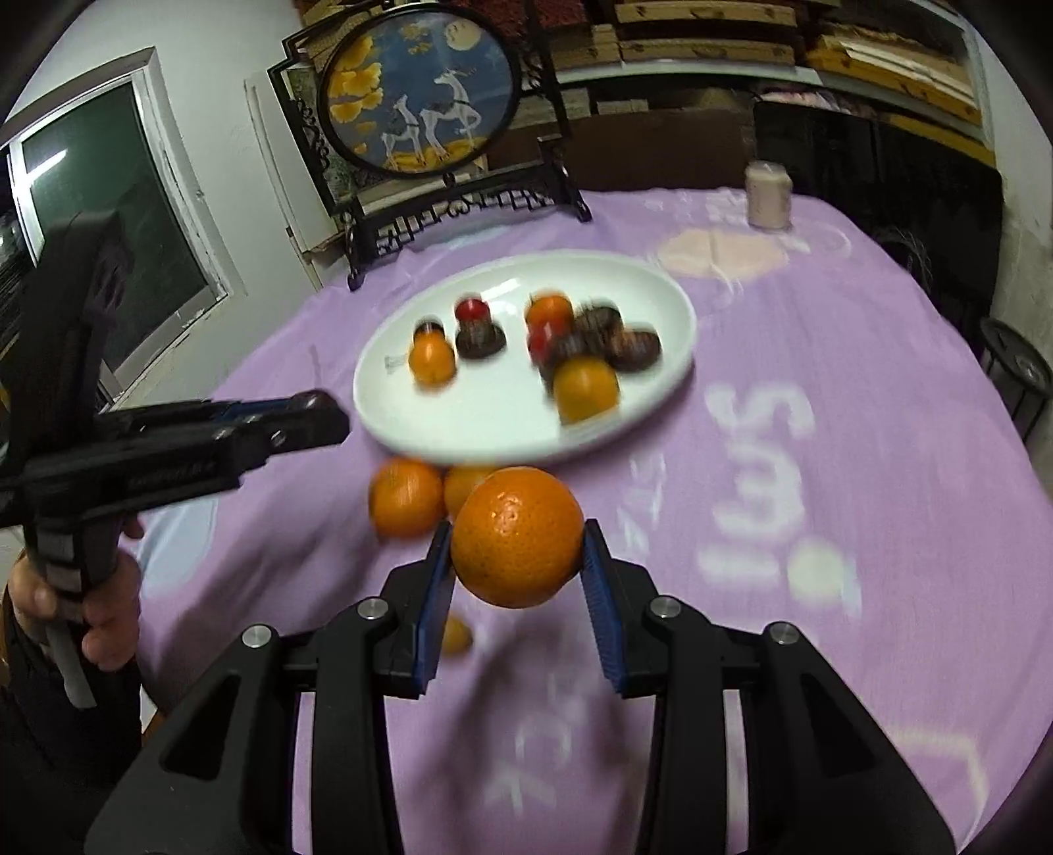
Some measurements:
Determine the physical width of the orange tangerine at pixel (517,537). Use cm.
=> 3.6 cm
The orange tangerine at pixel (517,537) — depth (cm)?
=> 10.1 cm
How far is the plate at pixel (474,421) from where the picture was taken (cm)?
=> 26.5 cm
